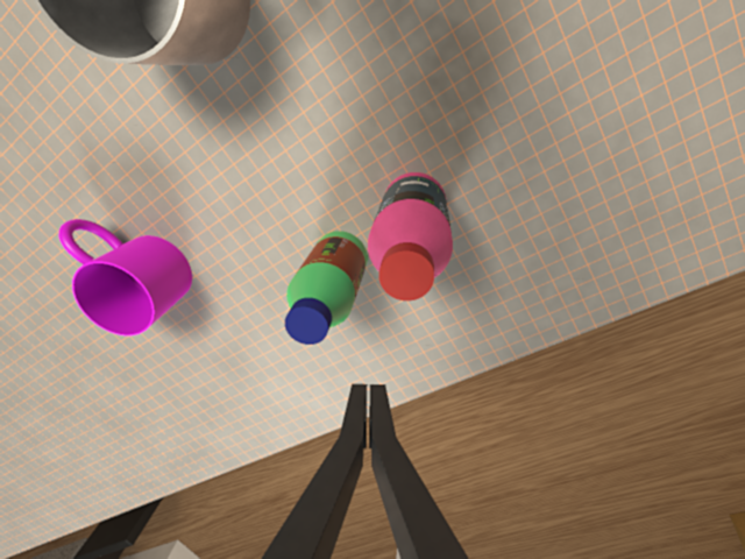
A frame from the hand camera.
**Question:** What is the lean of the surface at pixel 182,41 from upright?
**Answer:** About 0°.

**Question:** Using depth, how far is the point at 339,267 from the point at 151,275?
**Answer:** About 17cm.

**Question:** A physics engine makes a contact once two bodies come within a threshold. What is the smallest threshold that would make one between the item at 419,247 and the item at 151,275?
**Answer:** About 20cm.

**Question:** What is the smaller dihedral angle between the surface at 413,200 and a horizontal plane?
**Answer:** About 89°.

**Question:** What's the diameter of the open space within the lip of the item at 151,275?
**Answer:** About 7cm.

